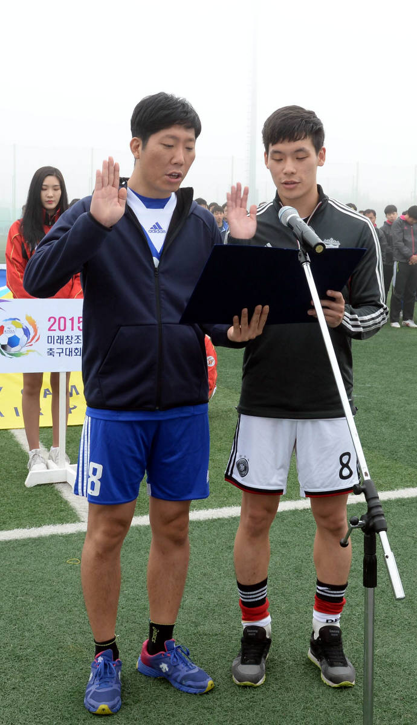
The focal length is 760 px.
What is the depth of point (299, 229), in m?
2.057
